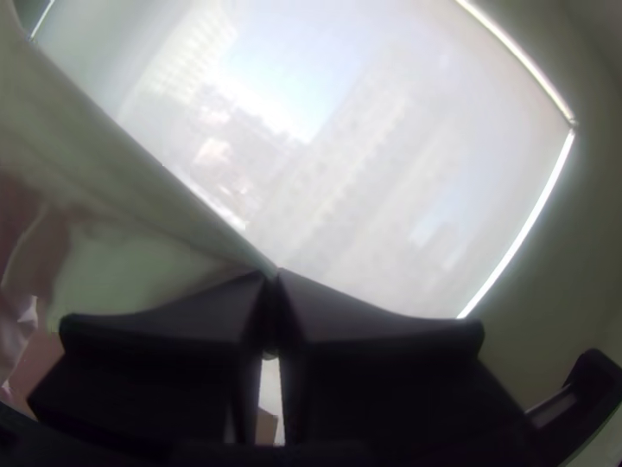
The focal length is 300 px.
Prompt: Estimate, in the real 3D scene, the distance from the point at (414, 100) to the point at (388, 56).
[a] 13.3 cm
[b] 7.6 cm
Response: [a] 13.3 cm

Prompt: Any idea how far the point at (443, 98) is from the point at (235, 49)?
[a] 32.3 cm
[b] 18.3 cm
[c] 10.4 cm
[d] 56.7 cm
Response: [d] 56.7 cm

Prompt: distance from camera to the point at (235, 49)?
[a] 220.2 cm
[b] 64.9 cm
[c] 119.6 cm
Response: [b] 64.9 cm

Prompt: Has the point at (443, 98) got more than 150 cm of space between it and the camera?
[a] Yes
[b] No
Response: [b] No

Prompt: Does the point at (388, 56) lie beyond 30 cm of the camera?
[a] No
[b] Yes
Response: [b] Yes

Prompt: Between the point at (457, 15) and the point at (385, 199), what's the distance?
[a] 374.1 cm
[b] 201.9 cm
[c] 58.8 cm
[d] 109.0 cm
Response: [c] 58.8 cm

